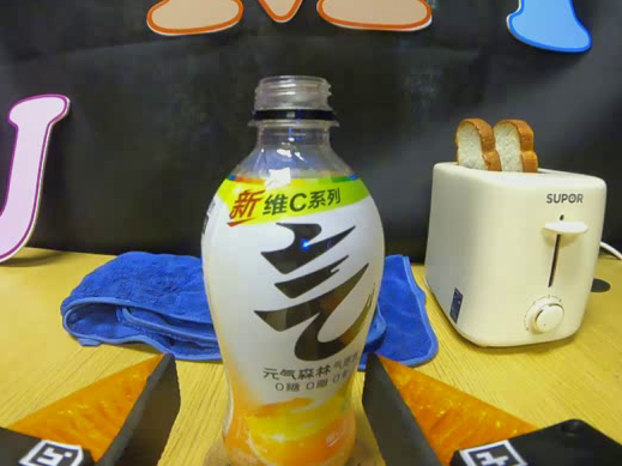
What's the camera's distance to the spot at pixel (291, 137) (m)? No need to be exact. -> 0.11 metres
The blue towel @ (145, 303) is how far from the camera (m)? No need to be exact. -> 0.30 metres
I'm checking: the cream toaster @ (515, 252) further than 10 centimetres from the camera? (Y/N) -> Y
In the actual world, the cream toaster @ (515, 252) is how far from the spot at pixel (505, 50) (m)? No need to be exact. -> 0.36 metres
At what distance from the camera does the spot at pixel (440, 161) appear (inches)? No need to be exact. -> 19 inches
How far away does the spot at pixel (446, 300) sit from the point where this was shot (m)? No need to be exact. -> 0.36 metres
